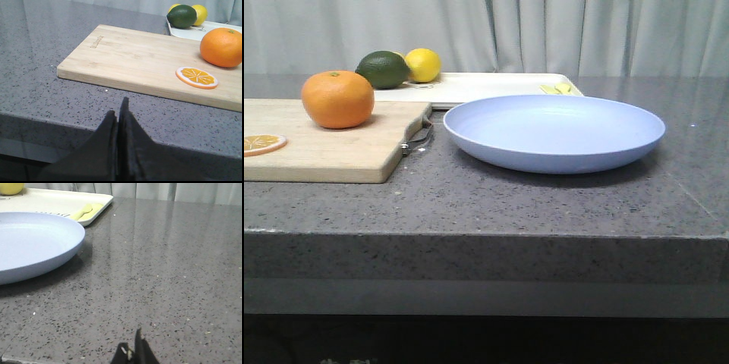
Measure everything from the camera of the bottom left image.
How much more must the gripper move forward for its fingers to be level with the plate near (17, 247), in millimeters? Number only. 268
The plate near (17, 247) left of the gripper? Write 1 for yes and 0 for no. 1
